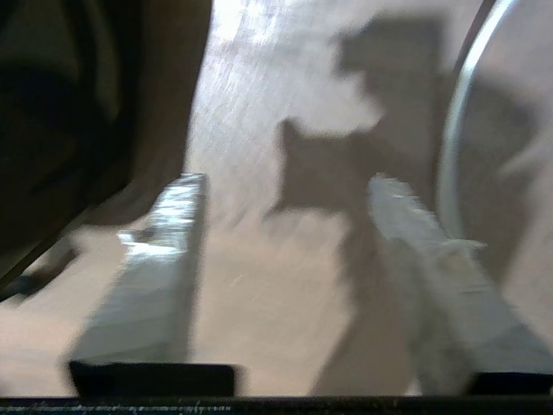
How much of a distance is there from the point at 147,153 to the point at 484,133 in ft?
0.78

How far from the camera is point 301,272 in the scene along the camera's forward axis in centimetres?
30.8

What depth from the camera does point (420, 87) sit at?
0.25 metres

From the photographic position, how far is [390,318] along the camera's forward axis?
0.32 m

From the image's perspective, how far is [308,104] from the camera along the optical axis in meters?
0.26

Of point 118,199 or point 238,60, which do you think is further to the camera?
point 118,199

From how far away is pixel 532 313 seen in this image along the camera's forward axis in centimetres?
31.5

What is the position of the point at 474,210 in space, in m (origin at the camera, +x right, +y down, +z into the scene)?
(0.145, 0.002, 0.278)

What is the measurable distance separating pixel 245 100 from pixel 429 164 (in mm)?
137

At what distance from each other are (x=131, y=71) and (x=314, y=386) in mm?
318

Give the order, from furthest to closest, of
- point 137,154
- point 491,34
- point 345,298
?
point 345,298 > point 137,154 > point 491,34

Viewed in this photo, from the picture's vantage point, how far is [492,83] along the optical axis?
24.5 centimetres

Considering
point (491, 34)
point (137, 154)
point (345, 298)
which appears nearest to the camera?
point (491, 34)

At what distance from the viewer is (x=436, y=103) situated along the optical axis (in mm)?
251

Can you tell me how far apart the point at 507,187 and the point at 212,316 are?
0.26 metres

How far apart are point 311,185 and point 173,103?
116mm

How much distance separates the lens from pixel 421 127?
0.26 m

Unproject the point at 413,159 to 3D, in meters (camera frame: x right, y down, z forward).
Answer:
(0.096, -0.033, 0.265)

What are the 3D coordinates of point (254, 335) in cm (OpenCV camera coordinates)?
(-2.1, 11.6, 33.6)

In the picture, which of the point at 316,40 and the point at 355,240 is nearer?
the point at 316,40

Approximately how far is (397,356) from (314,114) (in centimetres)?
23.1

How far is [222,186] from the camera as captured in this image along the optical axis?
28.1 cm

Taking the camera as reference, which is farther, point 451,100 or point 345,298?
point 345,298
